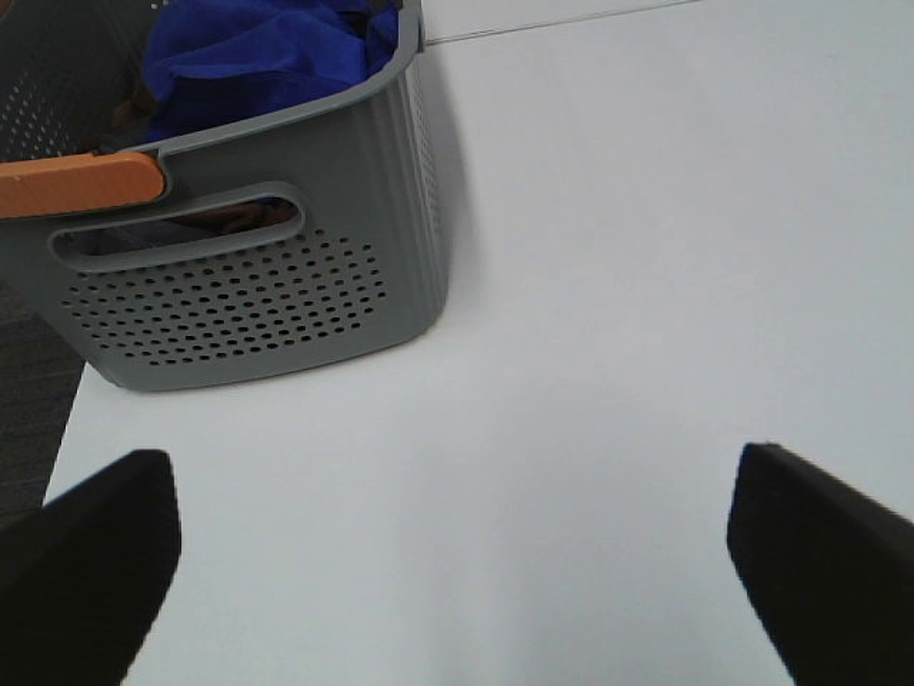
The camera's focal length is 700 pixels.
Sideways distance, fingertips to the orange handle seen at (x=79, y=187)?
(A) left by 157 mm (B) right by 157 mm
(A)
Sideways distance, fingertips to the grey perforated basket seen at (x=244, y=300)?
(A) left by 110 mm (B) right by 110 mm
(A)
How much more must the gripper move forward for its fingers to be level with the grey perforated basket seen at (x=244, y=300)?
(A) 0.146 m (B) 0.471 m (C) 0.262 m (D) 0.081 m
(C)
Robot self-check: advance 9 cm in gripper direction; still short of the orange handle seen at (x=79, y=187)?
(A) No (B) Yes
(B)
